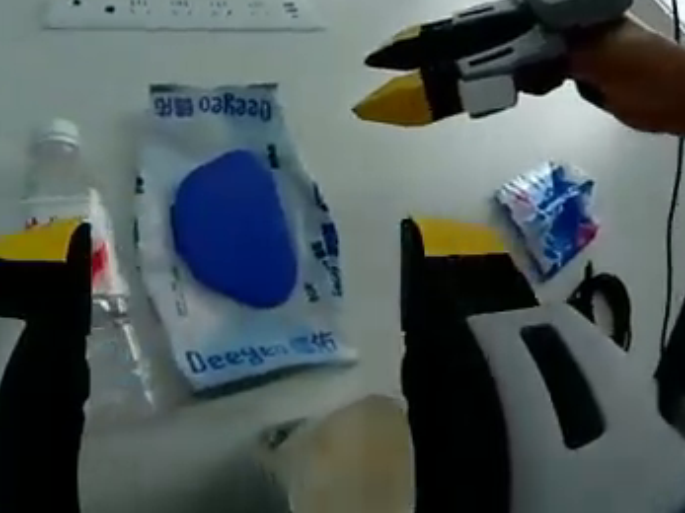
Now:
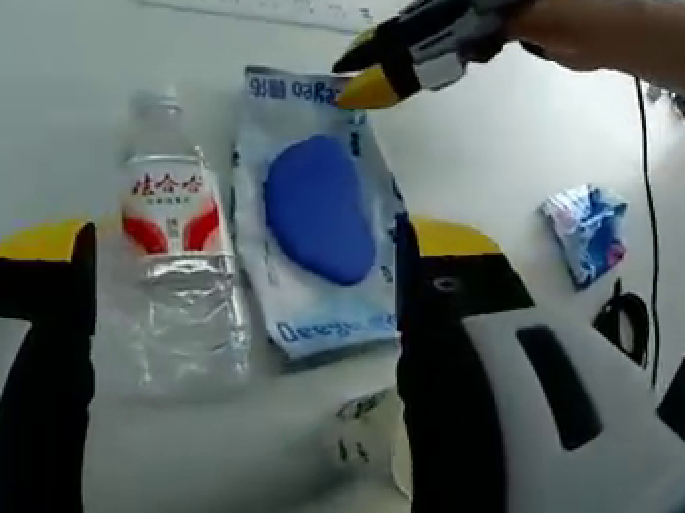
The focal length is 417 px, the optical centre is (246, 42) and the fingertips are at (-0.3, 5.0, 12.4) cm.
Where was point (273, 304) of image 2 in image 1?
[181, 334]
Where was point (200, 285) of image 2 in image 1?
[96, 322]
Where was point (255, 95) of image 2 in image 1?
[160, 116]
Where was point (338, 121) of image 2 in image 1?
[254, 134]
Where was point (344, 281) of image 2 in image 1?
[264, 303]
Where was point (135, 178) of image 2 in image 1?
[25, 220]
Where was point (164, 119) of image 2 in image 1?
[57, 154]
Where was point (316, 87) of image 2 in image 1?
[226, 99]
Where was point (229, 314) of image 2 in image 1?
[125, 352]
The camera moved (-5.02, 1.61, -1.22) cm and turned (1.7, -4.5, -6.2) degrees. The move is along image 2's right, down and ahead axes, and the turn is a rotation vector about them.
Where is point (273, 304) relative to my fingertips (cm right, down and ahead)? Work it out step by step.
Match in image 1: (181, 334)
Lens distortion: too large to triangulate
Depth by eye ≈ 18.8 cm
Right of the camera ≈ 1.4 cm
Down from the camera ≈ 13.8 cm
From the fingertips = (right, down, depth) - fingertips = (1.4, 13.8, 18.8) - (-0.3, 5.0, 12.4) = (1.7, 8.8, 6.4) cm
Between the fingers? no
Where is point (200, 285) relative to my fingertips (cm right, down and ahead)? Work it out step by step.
Match in image 1: (96, 322)
Lens distortion: too large to triangulate
Depth by eye ≈ 15.7 cm
Right of the camera ≈ -2.0 cm
Down from the camera ≈ 10.4 cm
From the fingertips = (right, down, depth) - fingertips = (-2.0, 10.4, 15.7) - (-0.3, 5.0, 12.4) = (-1.7, 5.4, 3.3) cm
Between the fingers? no
